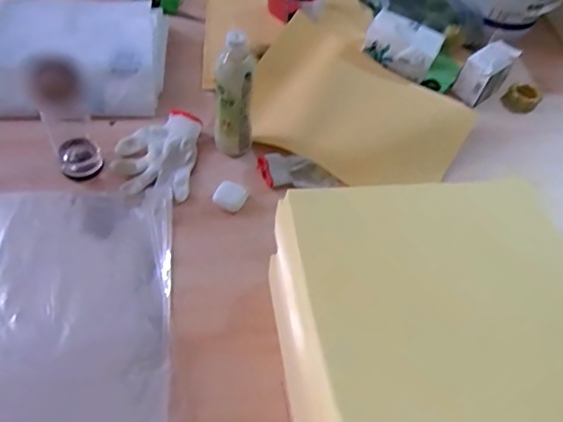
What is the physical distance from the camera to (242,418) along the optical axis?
616mm

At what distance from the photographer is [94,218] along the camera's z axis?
0.780 metres

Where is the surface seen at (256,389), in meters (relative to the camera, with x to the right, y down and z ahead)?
(-0.031, 0.230, 0.640)

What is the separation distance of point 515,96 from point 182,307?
800mm

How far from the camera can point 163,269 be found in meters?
0.725

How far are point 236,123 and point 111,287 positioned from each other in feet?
1.066

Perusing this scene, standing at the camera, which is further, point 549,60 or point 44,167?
point 549,60

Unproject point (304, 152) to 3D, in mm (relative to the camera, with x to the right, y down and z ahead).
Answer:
(40, -100, 863)

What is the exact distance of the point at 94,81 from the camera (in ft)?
2.896

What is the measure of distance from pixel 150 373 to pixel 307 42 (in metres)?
0.662

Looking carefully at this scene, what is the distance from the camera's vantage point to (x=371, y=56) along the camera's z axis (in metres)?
1.014

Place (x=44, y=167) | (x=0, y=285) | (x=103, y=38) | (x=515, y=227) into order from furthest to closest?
(x=103, y=38)
(x=44, y=167)
(x=0, y=285)
(x=515, y=227)

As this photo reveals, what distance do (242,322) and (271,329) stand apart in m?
0.042

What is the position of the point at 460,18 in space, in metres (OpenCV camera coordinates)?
(0.381, -0.409, 1.059)

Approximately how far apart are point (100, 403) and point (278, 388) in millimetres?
217

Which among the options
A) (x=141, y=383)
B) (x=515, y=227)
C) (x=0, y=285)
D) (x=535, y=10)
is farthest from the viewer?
(x=535, y=10)

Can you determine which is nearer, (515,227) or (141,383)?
(515,227)

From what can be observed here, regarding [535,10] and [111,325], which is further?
[535,10]

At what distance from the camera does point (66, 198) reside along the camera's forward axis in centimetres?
80.0

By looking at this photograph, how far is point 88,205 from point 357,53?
576mm

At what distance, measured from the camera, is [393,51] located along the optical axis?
989 millimetres

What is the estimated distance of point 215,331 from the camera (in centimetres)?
68.0

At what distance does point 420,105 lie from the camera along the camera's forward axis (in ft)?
3.041
